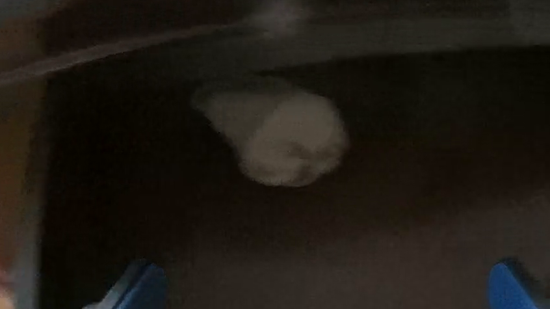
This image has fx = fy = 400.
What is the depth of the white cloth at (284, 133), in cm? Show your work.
True span ≈ 8.3 cm
Edges: (244, 79), (317, 177)
Span in pixels = √((317 - 244)² + (177 - 79)²) = 122 px
Depth = focal length × true span / span in pixels = 400 × 8.3 / 122 = 27.2 cm
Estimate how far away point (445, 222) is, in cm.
25.7
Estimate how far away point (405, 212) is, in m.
0.26
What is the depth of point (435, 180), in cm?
27.1
